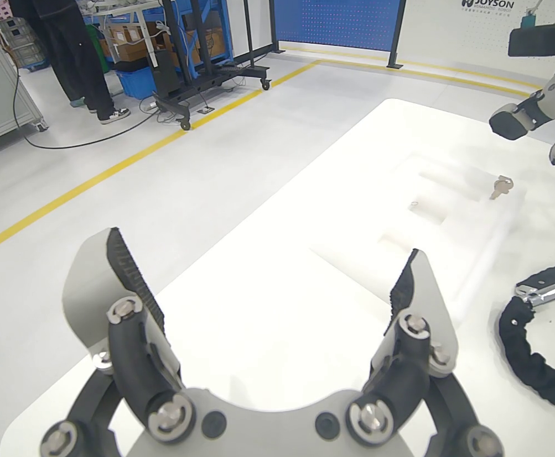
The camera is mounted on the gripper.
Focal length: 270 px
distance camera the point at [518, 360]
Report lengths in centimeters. 25.8 centimeters
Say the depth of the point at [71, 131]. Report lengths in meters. 2.143 meters
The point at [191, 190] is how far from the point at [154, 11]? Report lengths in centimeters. 172.8 centimeters
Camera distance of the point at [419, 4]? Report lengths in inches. 93.8 inches
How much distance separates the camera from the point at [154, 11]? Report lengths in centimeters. 208.4 centimeters
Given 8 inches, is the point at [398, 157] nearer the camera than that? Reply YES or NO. NO
